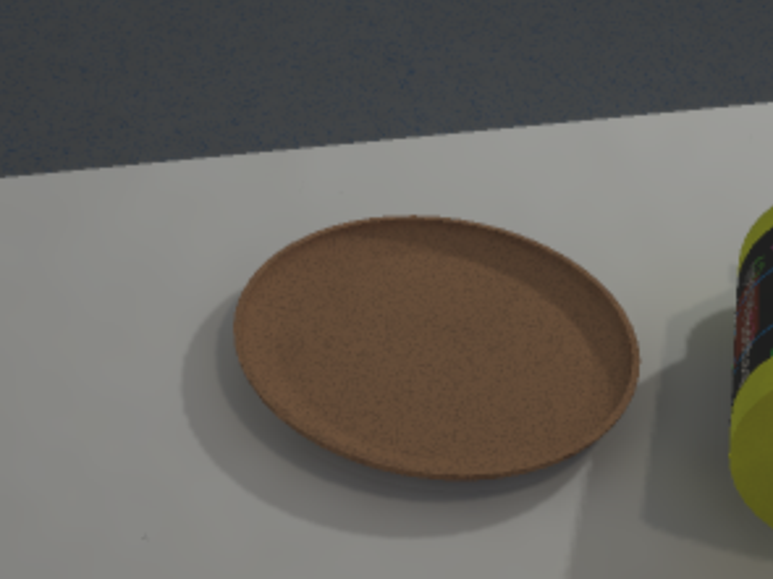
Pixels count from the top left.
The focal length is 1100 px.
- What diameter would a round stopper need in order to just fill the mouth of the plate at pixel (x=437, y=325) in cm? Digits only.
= 13
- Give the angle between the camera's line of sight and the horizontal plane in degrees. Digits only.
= 37
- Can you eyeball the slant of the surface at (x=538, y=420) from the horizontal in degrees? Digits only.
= 0
